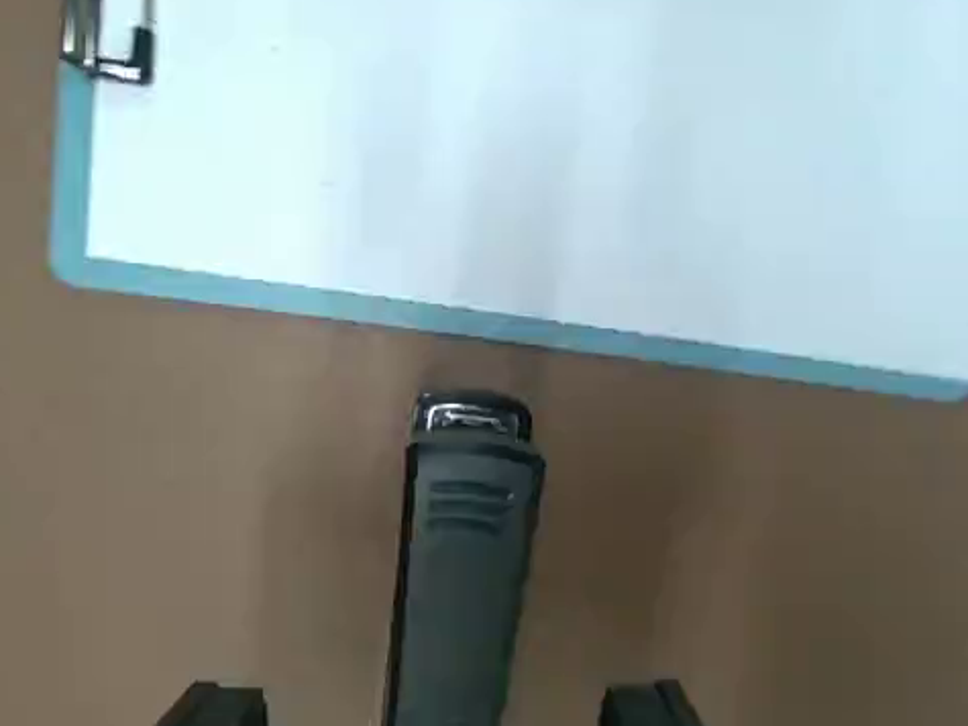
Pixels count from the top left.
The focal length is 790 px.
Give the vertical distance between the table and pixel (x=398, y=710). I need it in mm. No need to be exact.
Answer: 61
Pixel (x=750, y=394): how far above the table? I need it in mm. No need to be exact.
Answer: 0
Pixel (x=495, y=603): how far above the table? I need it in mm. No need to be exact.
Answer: 71
